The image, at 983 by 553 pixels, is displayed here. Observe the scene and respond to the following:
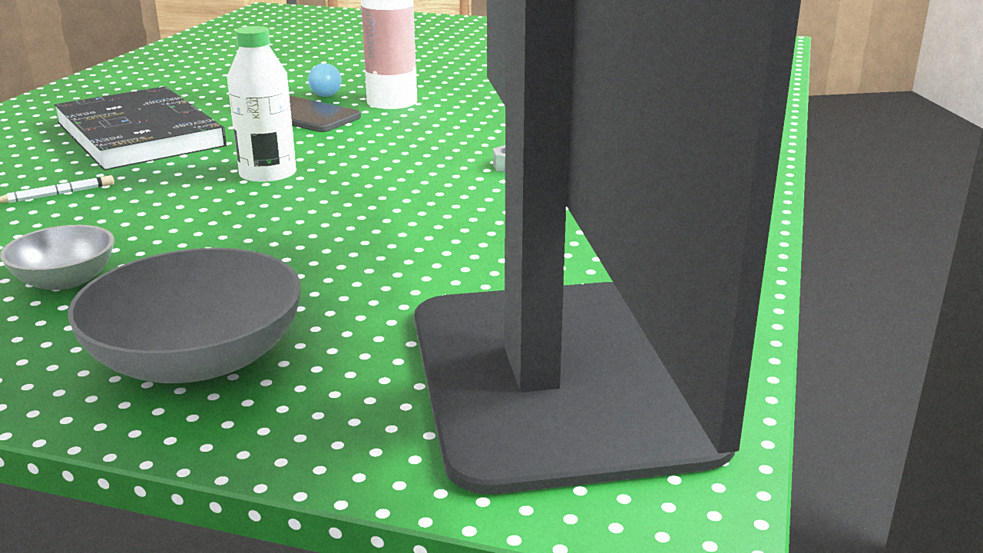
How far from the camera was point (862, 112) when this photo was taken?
4249 millimetres

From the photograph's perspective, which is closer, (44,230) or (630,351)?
(630,351)

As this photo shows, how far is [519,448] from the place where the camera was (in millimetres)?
554

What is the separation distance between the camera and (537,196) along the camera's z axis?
548mm

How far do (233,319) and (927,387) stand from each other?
1321mm

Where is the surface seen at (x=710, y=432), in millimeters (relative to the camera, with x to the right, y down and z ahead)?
(80, 57, 360)

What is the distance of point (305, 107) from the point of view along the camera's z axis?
1.139 metres

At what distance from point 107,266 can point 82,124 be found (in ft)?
1.060

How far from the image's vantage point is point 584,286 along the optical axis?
2.400 ft

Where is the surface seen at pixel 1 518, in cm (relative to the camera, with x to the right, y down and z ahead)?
(-95.7, 47.3, 192.0)

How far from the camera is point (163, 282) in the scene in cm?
70.2

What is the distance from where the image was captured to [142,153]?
0.995 metres

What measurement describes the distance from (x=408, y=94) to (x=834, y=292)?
1937 mm

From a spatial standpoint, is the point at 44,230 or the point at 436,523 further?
the point at 44,230

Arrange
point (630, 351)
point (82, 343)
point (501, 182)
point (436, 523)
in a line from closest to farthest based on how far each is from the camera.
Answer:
point (436, 523) → point (82, 343) → point (630, 351) → point (501, 182)

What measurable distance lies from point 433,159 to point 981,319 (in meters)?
0.806

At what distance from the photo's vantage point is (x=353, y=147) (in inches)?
40.92
